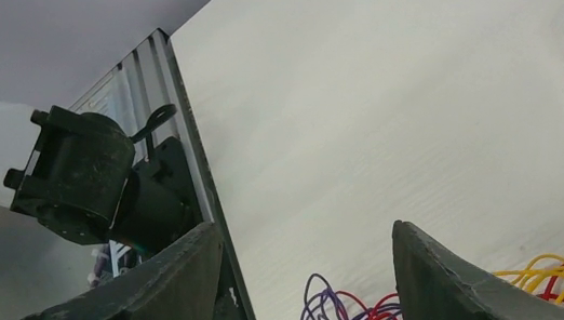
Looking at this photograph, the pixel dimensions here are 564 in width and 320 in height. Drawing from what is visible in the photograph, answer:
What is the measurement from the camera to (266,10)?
0.523 metres

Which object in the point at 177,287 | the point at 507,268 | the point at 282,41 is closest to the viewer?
the point at 177,287

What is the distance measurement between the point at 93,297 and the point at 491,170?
27.3cm

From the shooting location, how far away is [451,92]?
0.343 meters

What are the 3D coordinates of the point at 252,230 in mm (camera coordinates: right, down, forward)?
(-25, 60, 394)

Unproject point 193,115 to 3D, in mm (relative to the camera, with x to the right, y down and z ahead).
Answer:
(-94, -48, 514)

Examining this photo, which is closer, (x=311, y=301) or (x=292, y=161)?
(x=311, y=301)

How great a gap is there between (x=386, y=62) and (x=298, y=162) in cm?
11.3

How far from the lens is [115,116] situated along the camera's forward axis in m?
0.600

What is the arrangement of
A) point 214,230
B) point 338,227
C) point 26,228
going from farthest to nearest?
point 26,228
point 338,227
point 214,230

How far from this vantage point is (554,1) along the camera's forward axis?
32.8 centimetres

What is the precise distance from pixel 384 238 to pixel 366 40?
18.7cm

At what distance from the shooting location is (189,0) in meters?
0.640

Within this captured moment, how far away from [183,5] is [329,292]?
467 mm

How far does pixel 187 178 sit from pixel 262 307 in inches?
6.21

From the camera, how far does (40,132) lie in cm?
33.2

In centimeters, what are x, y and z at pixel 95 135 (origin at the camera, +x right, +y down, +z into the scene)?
(-13.5, -1.7, 34.8)

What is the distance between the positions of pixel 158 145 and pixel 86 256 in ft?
0.462

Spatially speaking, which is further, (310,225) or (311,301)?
(310,225)

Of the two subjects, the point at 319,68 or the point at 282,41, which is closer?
the point at 319,68

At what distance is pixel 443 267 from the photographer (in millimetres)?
99

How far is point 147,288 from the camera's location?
0.299 feet

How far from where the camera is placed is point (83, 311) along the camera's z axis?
7.8cm
